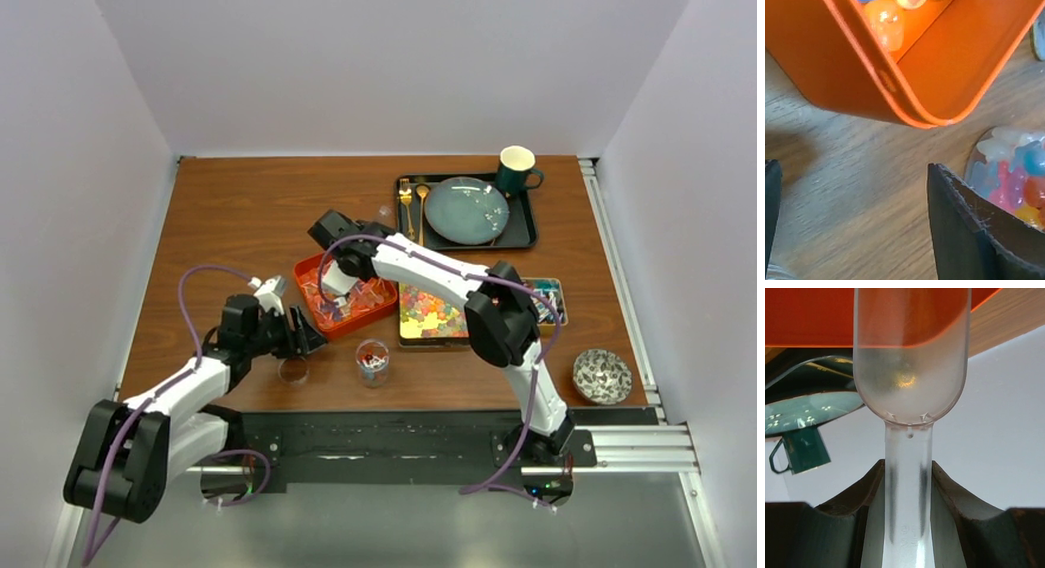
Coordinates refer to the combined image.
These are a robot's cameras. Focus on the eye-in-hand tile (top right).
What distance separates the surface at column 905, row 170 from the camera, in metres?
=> 0.206 m
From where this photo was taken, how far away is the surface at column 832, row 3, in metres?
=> 0.098 m
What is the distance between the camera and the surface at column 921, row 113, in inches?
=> 4.6 in
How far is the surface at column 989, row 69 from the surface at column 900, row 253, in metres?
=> 0.111 m
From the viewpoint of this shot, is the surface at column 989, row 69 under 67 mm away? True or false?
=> False
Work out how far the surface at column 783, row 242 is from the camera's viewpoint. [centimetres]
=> 16.4 cm
